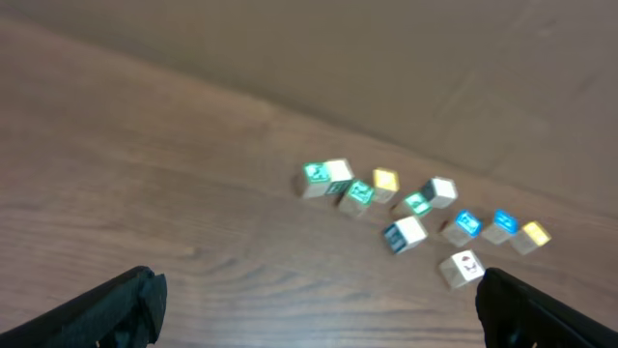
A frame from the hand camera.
Query: How far left/right must the TCP travel to sit in line with the teal-faced cube at pixel 354,203? (in centimetres)
Result: The arm's lateral step to align the jaws with the teal-faced cube at pixel 354,203 is 5.4 cm to the right.
Query: What is the lateral distance, with direction, from the gripper tips to the small cube at pixel 404,233? (in centimetres)
Result: In the left-right direction, the small cube at pixel 404,233 is displaced from the claw by 10.9 cm to the right.
Query: Along the approach axis only, how far from the fingertips to the teal-faced cube at pixel 354,203? (in centimetres)
Result: Only counting the approach direction, the teal-faced cube at pixel 354,203 is forward of the fingertip plane by 25.5 cm.
Query: Distance the end effector must still advance to draw even with the small cube at pixel 404,233? (in centimetres)
Result: Counting only the direction the gripper points, the small cube at pixel 404,233 is ahead of the jaw tips by 22.7 cm.
